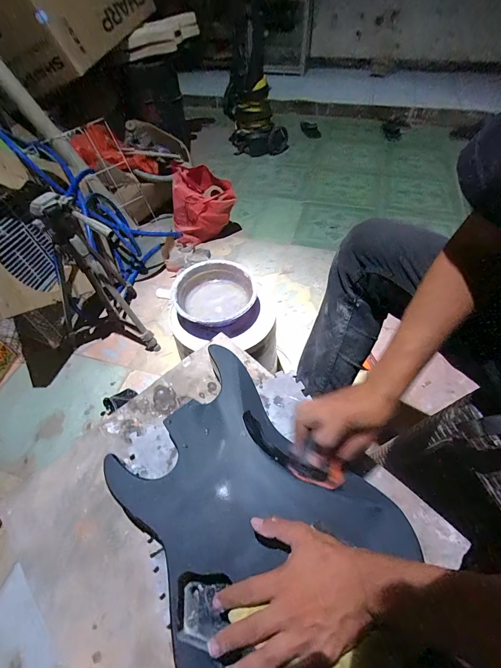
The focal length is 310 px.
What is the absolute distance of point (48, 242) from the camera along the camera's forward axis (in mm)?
991

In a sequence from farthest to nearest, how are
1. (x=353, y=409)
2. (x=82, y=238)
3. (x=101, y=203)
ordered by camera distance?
(x=101, y=203), (x=82, y=238), (x=353, y=409)

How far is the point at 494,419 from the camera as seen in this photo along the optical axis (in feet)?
1.355

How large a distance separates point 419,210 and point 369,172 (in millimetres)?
418

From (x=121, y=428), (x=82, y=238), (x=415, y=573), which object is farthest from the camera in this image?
(x=82, y=238)

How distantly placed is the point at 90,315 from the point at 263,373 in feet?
2.754

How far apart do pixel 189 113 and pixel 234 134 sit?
0.590m

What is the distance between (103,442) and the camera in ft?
1.661

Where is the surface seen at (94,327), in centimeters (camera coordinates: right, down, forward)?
(-56.5, -2.4, 112.3)

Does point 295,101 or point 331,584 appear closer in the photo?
point 331,584

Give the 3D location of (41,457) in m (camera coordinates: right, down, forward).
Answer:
(-0.603, 0.357, 0.896)

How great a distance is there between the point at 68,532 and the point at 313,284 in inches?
42.86

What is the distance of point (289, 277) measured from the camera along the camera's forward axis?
51.68 inches

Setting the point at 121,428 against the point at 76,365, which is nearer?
the point at 121,428

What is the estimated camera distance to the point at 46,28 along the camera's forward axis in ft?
3.313

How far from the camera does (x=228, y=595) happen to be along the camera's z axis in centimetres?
33.0

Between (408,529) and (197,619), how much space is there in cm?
27.1

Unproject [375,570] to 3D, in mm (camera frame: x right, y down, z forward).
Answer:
(122, 231, 303)

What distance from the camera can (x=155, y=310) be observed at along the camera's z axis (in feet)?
4.102

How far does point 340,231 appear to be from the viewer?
5.048 feet

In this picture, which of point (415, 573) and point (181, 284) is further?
point (181, 284)

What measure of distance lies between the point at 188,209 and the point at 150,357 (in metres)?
0.646

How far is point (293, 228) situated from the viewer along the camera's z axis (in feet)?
5.115
